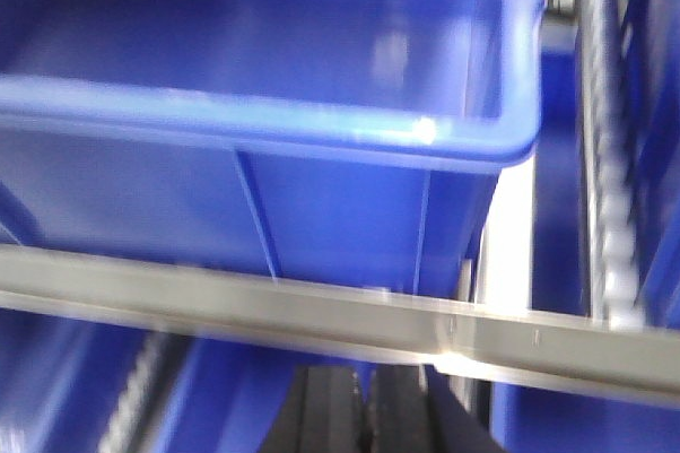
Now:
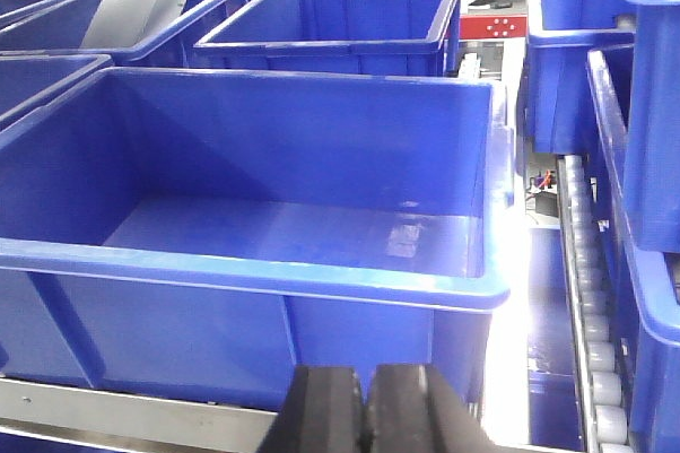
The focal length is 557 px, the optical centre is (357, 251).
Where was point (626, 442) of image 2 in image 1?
[635, 299]
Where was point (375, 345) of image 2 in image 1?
[356, 202]
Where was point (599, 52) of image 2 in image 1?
out of view
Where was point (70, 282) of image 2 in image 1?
out of view
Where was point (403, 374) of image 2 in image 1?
on the gripper
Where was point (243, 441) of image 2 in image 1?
[209, 298]
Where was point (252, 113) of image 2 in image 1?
out of view
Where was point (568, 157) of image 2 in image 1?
out of view
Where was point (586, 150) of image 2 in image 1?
out of view
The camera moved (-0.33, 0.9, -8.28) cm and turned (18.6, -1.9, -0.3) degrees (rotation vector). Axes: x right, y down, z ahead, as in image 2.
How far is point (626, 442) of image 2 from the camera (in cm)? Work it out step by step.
In image 1: (635, 299)
Lens distortion: small
Without the rotation = (635, 299) rotated by (-18.6, 1.9, 0.3) degrees = (684, 498)
Parallax in x = 684 - 626 = 58 px
Pixels from centre = 684 - 357 = 327 px
Depth = (focal length * move right - pixels from centre * move ahead) / parallax = (557 * (-0.33) - 327 * (-8.28)) / 58 = (-183.81 - (-2707.56)) / 58 = 2523.75 / 58 = 43.5 cm
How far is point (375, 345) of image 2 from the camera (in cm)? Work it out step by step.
In image 1: (356, 202)
Lens distortion: small
Without the rotation = (356, 202) rotated by (-18.6, 1.9, 0.3) degrees = (375, 386)
Parallax in y = 386 - 345 = 41 px
Pixels from centre = 386 - 251 = 135 px
Depth = (focal length * move down - pixels from centre * move ahead) / parallax = (557 * 0.9 - 135 * (-8.28)) / 41 = (501.3 - (-1117.8)) / 41 = 1619.1 / 41 = 39.5 cm
